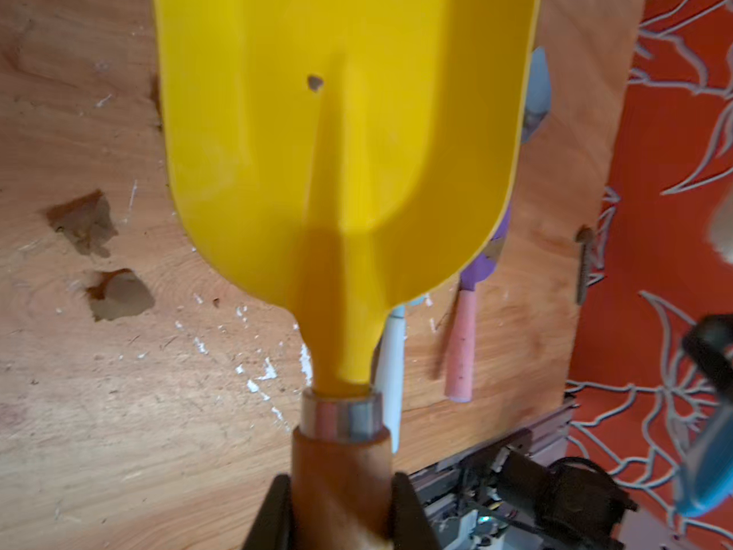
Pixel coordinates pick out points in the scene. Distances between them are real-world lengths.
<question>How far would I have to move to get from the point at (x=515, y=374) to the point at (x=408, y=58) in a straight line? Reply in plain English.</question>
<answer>Roughly 0.528 m.</answer>
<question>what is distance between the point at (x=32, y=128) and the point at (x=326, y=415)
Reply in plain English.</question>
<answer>Around 0.173 m, point to point.</answer>
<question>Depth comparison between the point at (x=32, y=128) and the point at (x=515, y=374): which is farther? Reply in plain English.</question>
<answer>The point at (x=515, y=374) is deeper.</answer>
